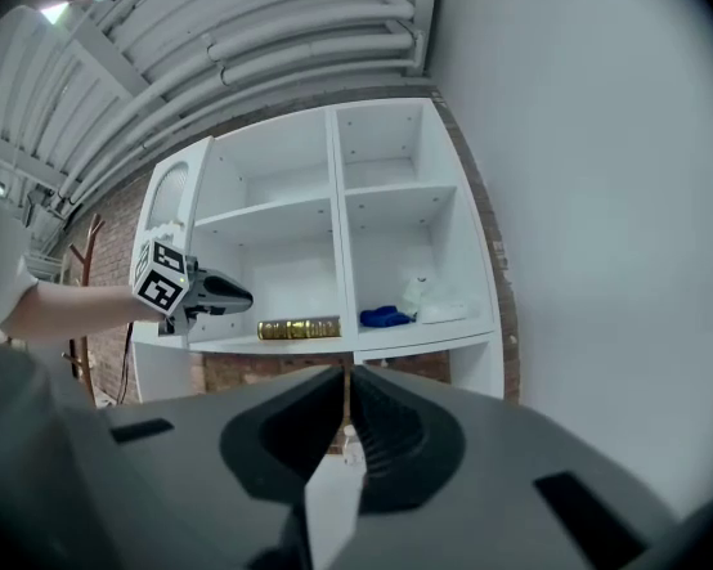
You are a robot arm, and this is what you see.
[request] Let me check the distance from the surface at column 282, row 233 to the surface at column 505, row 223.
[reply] 0.810 m
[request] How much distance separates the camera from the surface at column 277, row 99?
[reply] 0.830 m
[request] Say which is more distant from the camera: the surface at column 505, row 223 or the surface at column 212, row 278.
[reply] the surface at column 505, row 223
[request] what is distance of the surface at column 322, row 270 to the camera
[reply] 0.607 m
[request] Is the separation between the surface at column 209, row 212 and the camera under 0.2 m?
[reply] no
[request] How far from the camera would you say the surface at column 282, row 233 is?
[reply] 0.538 m
